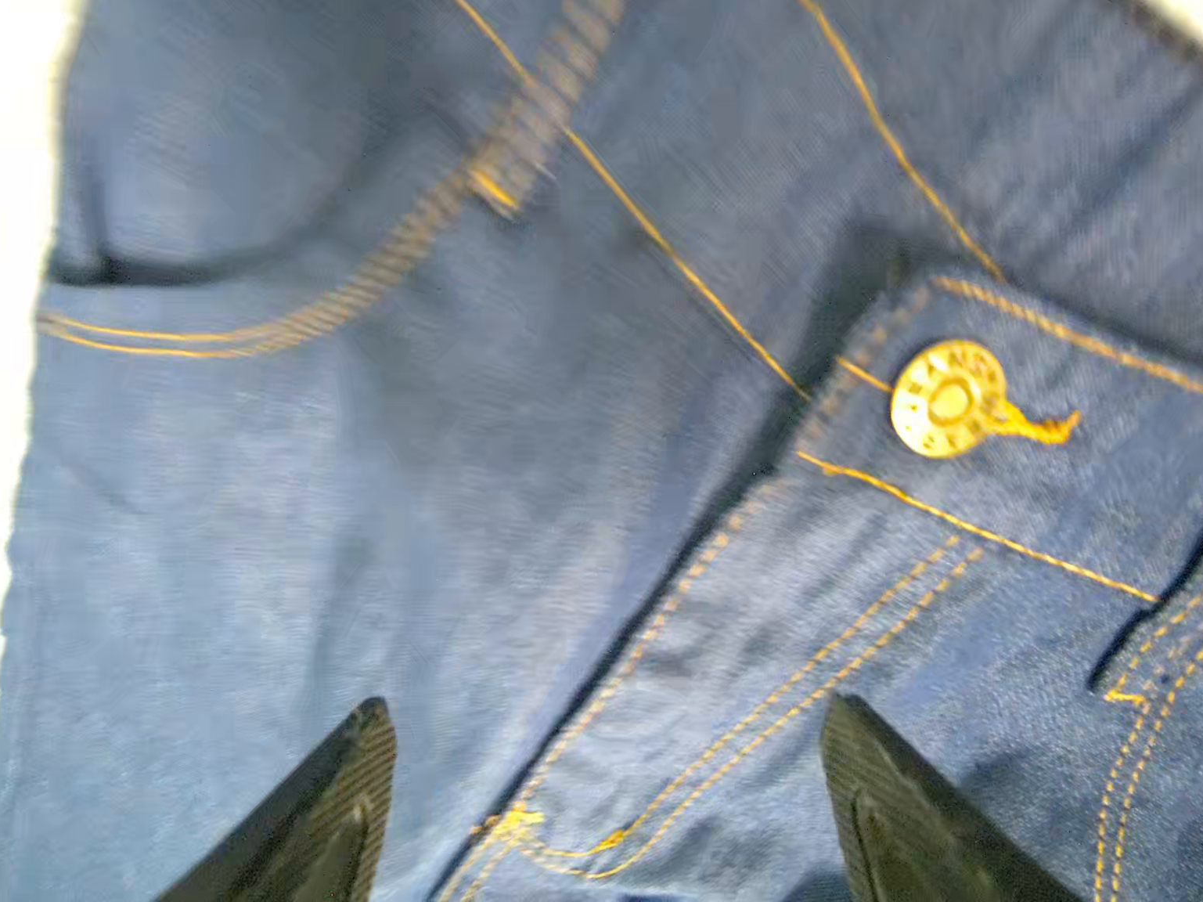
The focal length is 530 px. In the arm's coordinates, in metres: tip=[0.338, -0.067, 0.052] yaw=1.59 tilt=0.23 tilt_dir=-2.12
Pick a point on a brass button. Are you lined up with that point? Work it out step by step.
Brass button: at (947, 397)
Spot straight below the gripper: (628, 582)
Offset right in the picture ~ 0.063 m
Offset up in the picture ~ 0.050 m
Picture right, in the arm's axes = (cos(yaw), sin(yaw)) = (cos(1.59), sin(1.59)) = (-0.019, 1.000)
Picture up, in the arm's axes = (-sin(yaw), cos(yaw)) = (-1.000, -0.019)
Move = offset right * picture right + offset up * picture up = 0.063 * (-0.019, 1.000) + 0.050 * (-1.000, -0.019) = (-0.051, 0.062) m
Target = tip + move = (0.338, -0.067) + (-0.051, 0.062) = (0.287, -0.005) m
Distance to move = sqrt((-0.051)**2 + 0.062**2) = 0.080 m
Lined up (within 0.02 m)? 0.080 >= 0.02, so no
